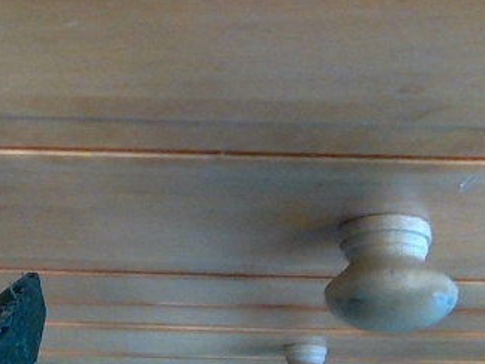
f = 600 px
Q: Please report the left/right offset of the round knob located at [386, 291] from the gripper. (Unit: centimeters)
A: right 2.0
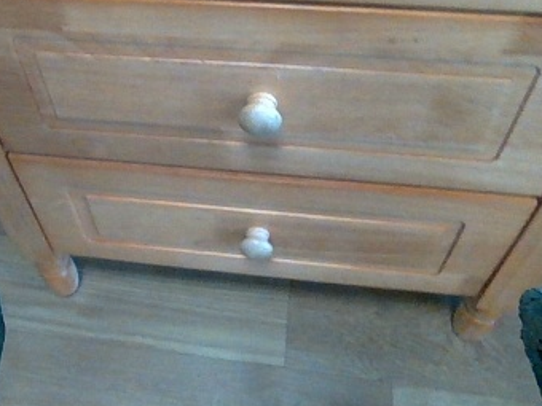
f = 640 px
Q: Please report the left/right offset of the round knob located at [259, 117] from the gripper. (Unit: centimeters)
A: right 2.5
